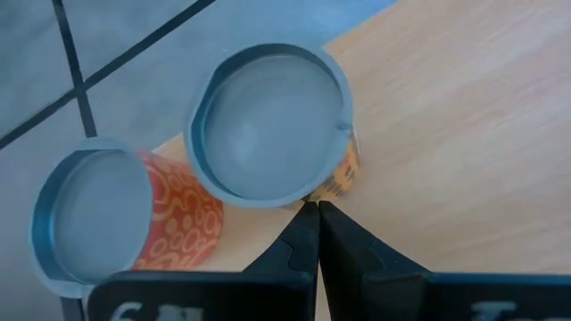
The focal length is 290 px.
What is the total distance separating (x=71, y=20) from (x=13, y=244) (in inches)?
55.51

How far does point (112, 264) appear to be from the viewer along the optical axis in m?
0.111

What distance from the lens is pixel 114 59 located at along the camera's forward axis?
1.658 meters

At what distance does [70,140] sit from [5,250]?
0.717 metres

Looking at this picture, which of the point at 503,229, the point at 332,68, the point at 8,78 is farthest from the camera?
the point at 8,78

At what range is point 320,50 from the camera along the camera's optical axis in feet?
0.321

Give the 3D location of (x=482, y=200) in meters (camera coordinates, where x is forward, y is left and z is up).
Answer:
(0.129, -0.088, -0.017)

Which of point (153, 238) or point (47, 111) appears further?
point (47, 111)

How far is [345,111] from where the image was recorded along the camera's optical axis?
0.093 metres

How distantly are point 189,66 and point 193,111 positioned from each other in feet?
5.024

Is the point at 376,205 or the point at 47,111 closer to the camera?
the point at 376,205

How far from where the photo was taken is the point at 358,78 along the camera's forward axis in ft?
0.513

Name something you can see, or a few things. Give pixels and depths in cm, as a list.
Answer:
- red-patterned can (98, 218): 11.8 cm
- orange-labelled can (267, 125): 10.8 cm

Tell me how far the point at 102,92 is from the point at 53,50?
592 millimetres

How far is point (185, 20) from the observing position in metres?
1.561

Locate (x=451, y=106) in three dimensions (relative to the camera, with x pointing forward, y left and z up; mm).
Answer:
(140, -80, 28)

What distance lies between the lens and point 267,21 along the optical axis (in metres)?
1.399

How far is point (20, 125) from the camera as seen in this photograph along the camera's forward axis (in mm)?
1793
